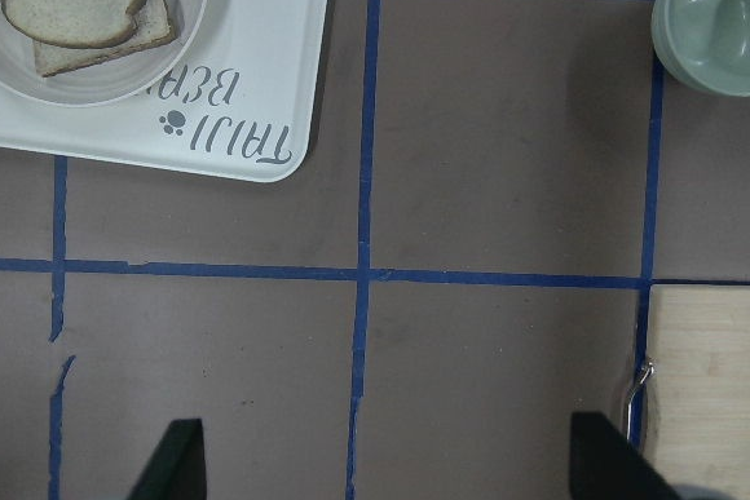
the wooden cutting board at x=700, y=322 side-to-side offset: right 28 centimetres
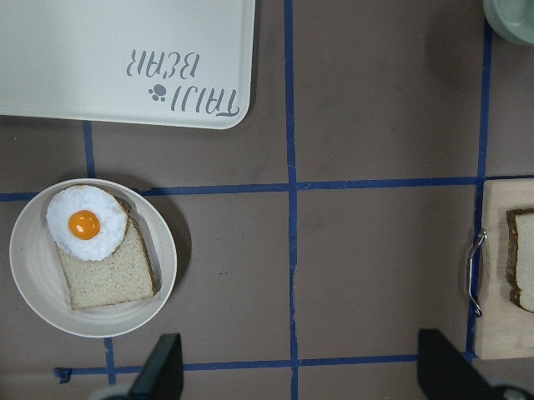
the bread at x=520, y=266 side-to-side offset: right 29 centimetres
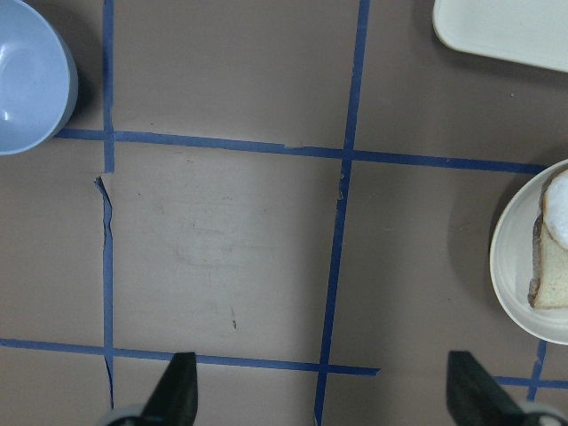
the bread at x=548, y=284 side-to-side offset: right 26 centimetres
